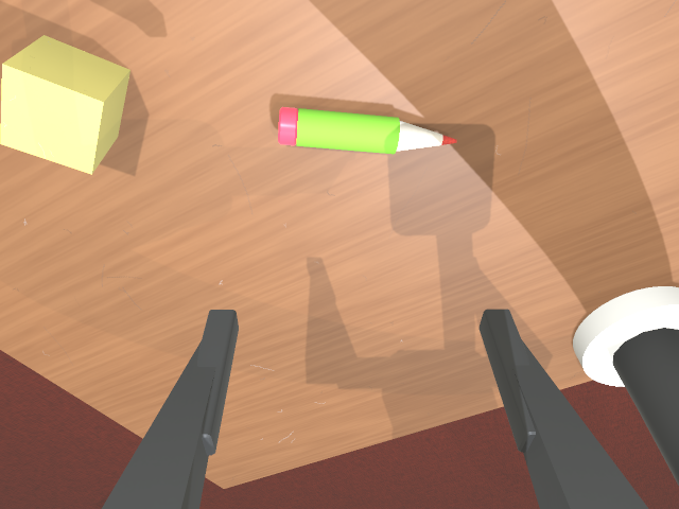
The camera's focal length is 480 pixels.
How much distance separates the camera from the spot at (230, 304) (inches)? 12.7in
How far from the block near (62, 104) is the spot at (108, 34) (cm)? 4.2cm
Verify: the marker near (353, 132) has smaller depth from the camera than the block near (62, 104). no
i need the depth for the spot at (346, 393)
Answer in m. 0.394m
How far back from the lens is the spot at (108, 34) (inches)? 8.3in
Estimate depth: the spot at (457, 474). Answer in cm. 209.4cm
